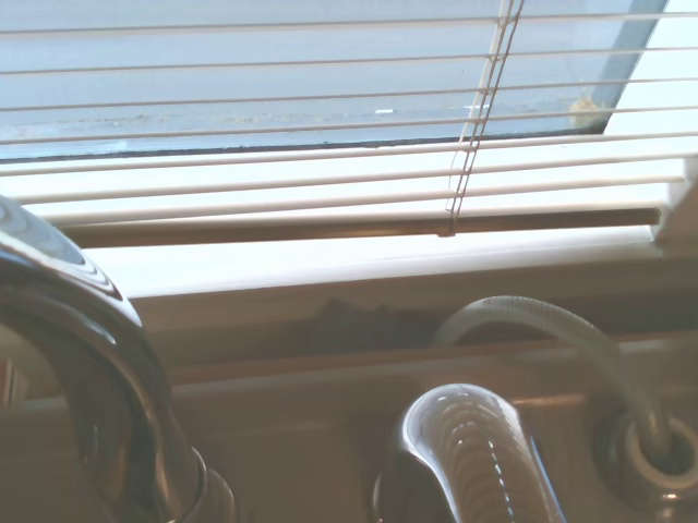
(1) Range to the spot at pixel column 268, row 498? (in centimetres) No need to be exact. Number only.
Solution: 26
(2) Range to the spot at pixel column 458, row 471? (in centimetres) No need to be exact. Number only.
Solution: 21
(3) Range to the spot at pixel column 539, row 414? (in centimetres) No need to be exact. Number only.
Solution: 29
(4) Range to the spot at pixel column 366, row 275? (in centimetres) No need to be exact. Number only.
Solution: 45
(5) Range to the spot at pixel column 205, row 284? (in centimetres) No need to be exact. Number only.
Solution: 42
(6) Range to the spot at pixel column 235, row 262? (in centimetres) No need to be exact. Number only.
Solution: 44
